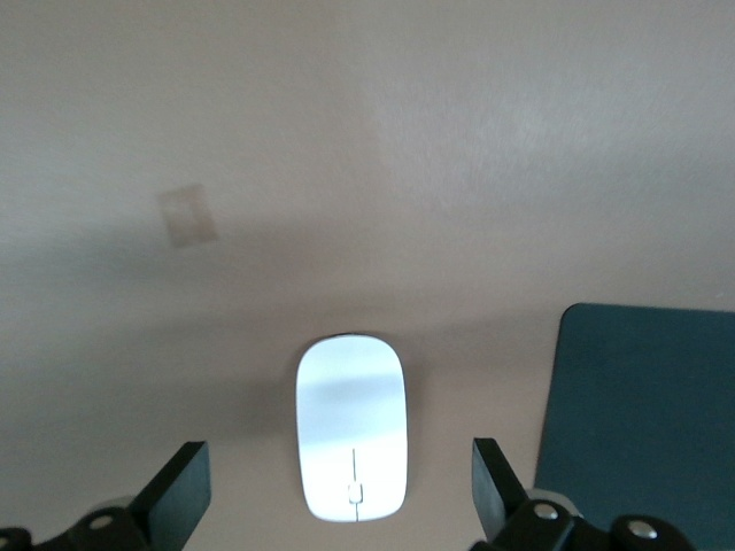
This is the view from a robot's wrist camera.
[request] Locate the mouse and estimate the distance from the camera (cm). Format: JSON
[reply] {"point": [350, 427], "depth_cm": 23.9}
